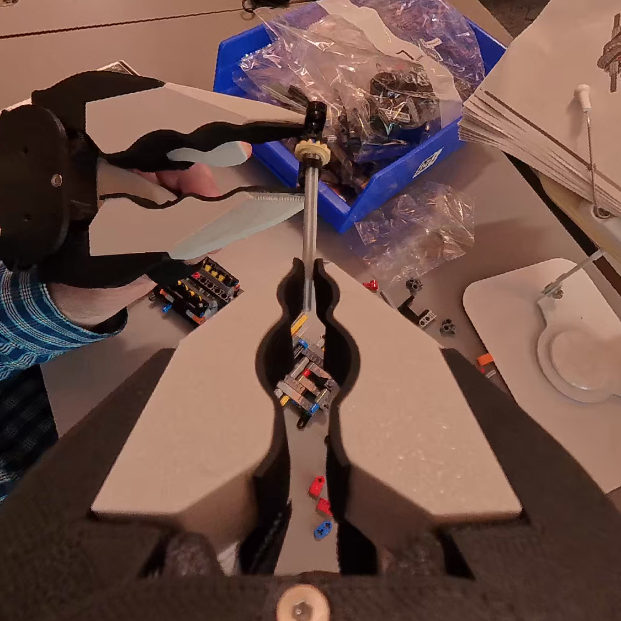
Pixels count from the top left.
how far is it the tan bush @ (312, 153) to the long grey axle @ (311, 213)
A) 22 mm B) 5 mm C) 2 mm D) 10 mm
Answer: A
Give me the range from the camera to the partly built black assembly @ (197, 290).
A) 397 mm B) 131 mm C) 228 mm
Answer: A
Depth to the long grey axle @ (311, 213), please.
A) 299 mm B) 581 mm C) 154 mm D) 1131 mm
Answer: C
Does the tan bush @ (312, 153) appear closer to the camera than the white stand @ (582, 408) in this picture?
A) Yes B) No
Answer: A
